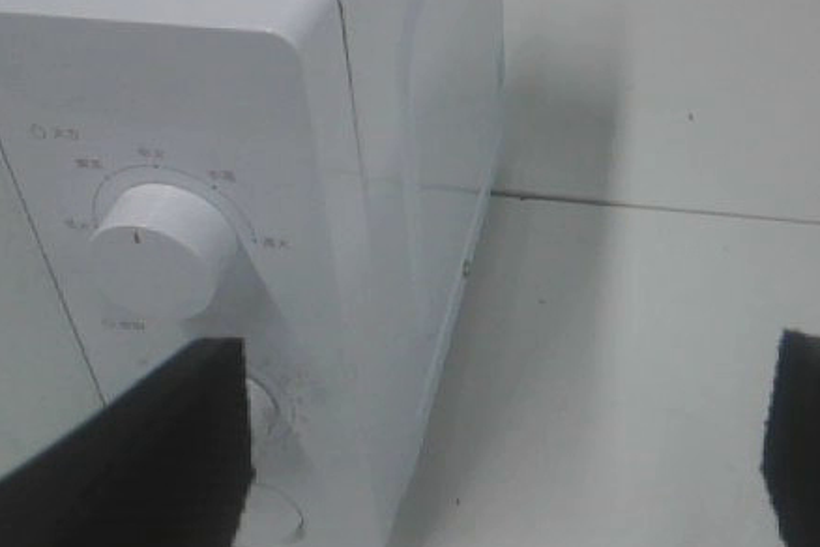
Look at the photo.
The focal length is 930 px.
Euclidean distance to the round button at (161,246) from fingertips ... 163 mm
